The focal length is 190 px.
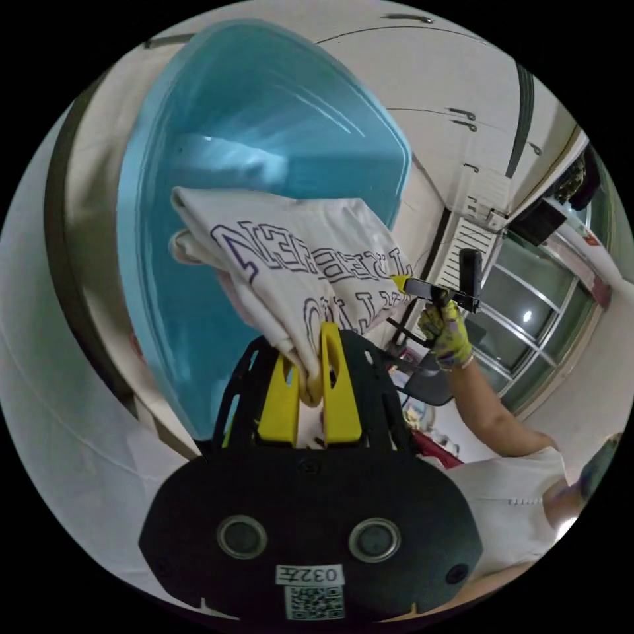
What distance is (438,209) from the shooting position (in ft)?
5.600

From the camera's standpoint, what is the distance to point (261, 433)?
6.1 centimetres

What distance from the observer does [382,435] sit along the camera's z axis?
60mm

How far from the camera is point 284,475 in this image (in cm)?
4.4

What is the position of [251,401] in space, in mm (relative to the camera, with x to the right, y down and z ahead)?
(-28, 32, 71)

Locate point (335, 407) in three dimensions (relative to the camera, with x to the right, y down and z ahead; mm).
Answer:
(7, 34, 71)

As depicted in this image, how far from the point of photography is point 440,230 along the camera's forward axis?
2.088 meters

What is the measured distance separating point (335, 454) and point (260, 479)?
24 millimetres

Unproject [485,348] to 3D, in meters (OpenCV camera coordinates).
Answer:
(2.700, 0.394, 2.268)

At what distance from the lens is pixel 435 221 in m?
1.871

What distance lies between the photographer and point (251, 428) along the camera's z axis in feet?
0.202

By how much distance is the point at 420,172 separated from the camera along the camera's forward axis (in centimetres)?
100.3

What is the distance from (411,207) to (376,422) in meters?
1.706

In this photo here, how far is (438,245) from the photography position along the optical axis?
85.39 inches

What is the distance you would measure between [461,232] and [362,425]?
2.883 meters

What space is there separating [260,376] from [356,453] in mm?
54
